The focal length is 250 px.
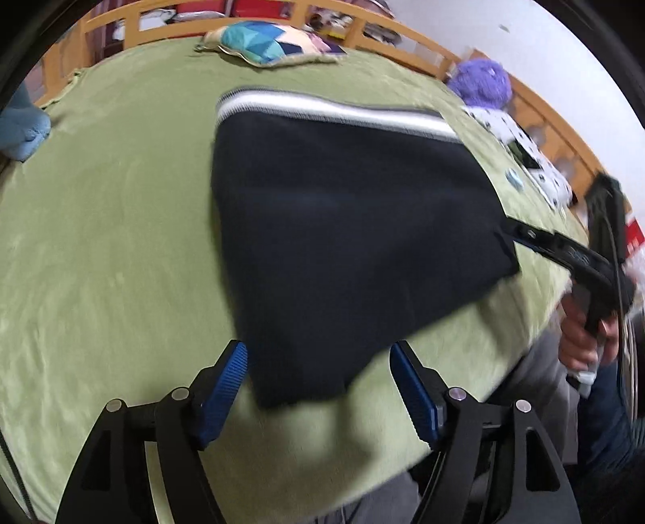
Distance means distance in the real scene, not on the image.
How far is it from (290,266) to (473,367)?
0.676 ft

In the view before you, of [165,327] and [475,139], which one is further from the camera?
[475,139]

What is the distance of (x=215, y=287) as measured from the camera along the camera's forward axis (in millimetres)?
170

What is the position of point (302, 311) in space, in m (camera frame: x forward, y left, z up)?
(0.144, 0.010, -0.018)

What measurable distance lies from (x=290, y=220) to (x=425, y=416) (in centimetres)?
13.6

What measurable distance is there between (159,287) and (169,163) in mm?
153

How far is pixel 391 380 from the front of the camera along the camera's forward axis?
176 mm

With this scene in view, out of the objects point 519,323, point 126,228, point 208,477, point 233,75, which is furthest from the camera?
point 233,75

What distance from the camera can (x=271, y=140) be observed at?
6.97 inches

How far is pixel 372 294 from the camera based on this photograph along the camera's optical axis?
165 millimetres

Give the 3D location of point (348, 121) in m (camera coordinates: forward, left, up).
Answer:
(0.209, -0.029, 0.157)

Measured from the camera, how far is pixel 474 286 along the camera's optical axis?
0.207 m

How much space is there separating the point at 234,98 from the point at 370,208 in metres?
0.180

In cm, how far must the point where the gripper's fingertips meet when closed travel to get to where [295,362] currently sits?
1.8

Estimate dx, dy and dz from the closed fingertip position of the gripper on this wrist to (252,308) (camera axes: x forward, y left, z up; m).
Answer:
(0.012, 0.039, 0.018)

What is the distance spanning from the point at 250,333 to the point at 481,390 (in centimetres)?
23.4

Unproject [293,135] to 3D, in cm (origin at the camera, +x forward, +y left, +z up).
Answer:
(18.5, 2.2, 12.3)

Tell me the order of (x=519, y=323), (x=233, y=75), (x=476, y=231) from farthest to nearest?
(x=233, y=75) → (x=519, y=323) → (x=476, y=231)

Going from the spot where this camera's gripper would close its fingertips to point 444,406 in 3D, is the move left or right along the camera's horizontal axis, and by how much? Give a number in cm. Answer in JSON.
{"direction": "right", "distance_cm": 4.3}

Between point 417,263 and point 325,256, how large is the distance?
79 mm

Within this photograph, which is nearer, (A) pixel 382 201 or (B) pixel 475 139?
(A) pixel 382 201

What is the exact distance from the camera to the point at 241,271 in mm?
148

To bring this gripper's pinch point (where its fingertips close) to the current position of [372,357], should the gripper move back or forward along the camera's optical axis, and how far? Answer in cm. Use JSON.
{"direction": "forward", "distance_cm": 3.2}

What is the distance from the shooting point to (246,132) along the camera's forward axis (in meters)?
0.175

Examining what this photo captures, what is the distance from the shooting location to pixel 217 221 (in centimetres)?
19.7

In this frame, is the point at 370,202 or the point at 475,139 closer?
the point at 370,202

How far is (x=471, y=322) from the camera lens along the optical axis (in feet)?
0.742
